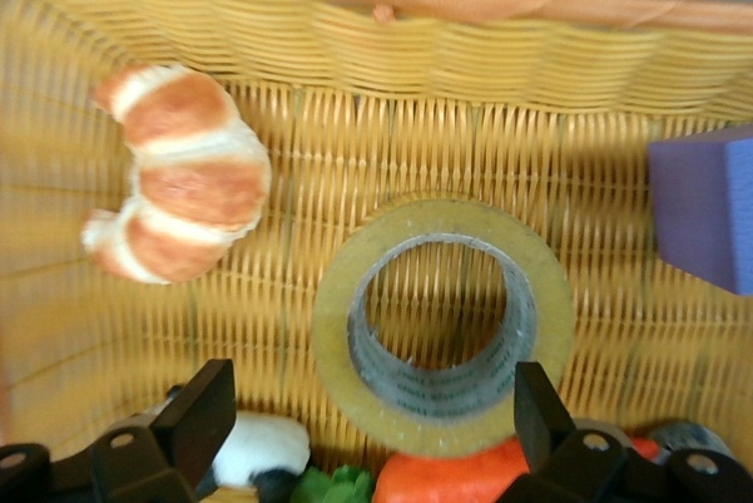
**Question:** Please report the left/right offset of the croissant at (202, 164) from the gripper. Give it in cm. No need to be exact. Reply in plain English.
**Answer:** The sideways correction needed to align the end effector with the croissant at (202, 164) is 7 cm left.

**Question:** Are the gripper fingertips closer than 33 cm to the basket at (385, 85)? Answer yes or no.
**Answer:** Yes.

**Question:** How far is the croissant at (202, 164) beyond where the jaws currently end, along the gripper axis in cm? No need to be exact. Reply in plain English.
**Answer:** Moving straight along its axis, the tool tip reaches the level of the croissant at (202, 164) after 4 cm.

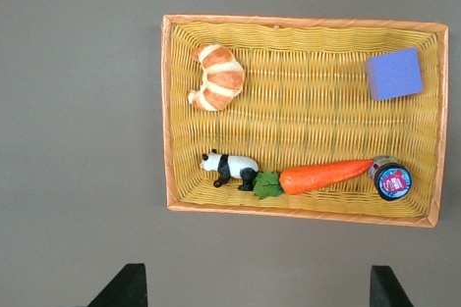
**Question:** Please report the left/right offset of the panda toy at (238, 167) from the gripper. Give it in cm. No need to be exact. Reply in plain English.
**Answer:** The sideways correction needed to align the end effector with the panda toy at (238, 167) is 6 cm left.

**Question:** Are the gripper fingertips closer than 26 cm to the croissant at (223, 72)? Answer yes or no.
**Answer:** No.

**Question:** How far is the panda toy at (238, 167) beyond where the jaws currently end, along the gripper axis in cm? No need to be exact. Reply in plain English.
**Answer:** Moving straight along its axis, the tool tip reaches the level of the panda toy at (238, 167) after 42 cm.

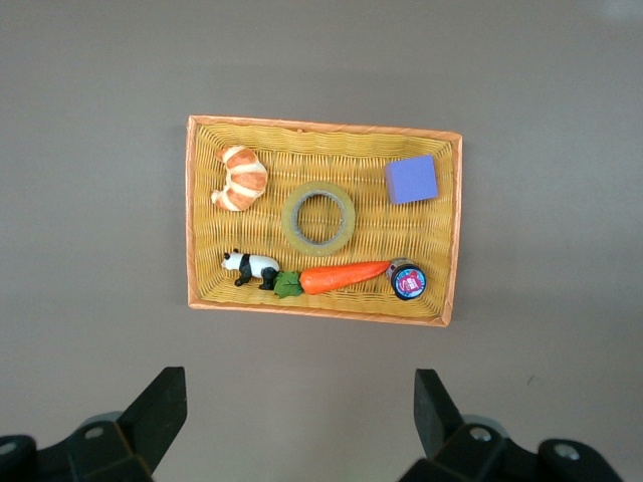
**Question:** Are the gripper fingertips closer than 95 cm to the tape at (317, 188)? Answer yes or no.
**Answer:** Yes.

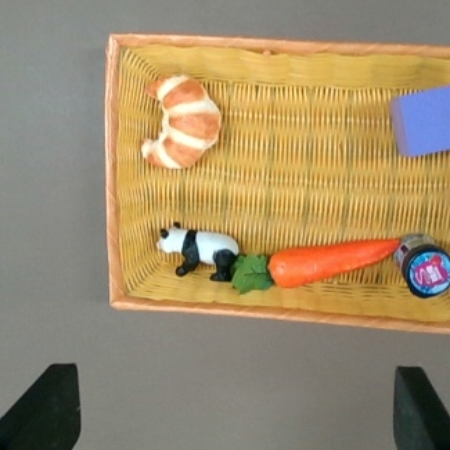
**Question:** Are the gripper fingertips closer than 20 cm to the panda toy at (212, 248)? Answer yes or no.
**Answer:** No.

